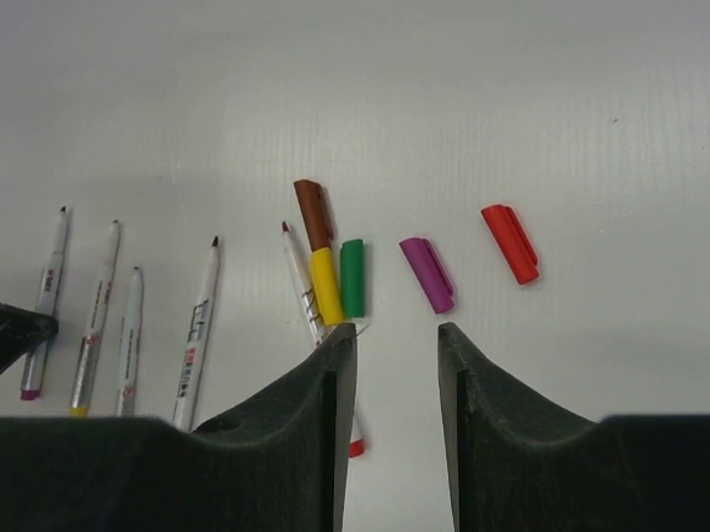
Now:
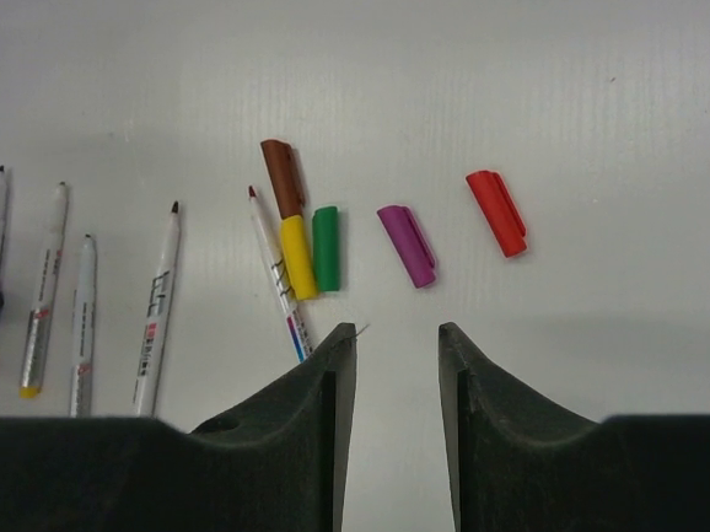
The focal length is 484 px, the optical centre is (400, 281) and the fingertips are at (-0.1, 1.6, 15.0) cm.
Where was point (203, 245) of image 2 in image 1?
[240, 275]
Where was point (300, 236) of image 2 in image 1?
[328, 267]
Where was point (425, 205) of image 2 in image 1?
[444, 237]
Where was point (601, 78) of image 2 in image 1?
[604, 118]
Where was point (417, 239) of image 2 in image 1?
[436, 268]
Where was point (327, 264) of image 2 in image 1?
[353, 292]
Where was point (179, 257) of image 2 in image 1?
[218, 287]
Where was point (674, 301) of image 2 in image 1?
[680, 322]
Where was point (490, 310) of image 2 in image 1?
[505, 332]
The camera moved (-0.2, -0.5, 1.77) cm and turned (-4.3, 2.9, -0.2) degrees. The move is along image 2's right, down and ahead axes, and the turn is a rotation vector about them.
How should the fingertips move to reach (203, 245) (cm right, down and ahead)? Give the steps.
In image 1: (240, 275)
Lens distortion: small
Without the rotation = (240, 275) rotated by (4.3, -2.9, 0.2) degrees = (212, 237)
Parallax in x = 212 − 203 = 9 px, too small to triangulate
Estimated depth ≈ 26.3 cm
Right of the camera = (x − centre x) × depth / focal length = (203 − 400) × 26.3 / 484 = -10.7 cm
Down from the camera = (y − centre y) × depth / focal length = (245 − 281) × 26.3 / 484 = -2.0 cm
Offset = (right, down, depth) − fingertips = (-10.7, -2.0, 26.3) − (-0.1, 1.6, 15.0) = (-10.6, -3.6, 11.3) cm
Between the fingers? no
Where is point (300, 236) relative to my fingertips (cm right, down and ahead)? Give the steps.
In image 1: (328, 267)
Lens distortion: small
Without the rotation = (328, 267) rotated by (4.3, -2.9, 0.2) degrees = (302, 230)
Parallax in y = 230 − 236 = -6 px, too small to triangulate
Estimated depth ≈ 24.2 cm
Right of the camera = (x − centre x) × depth / focal length = (300 − 400) × 24.2 / 484 = -5.0 cm
Down from the camera = (y − centre y) × depth / focal length = (236 − 281) × 24.2 / 484 = -2.2 cm
Offset = (right, down, depth) − fingertips = (-5.0, -2.2, 24.2) − (-0.1, 1.6, 15.0) = (-4.9, -3.8, 9.2) cm
Between the fingers? no
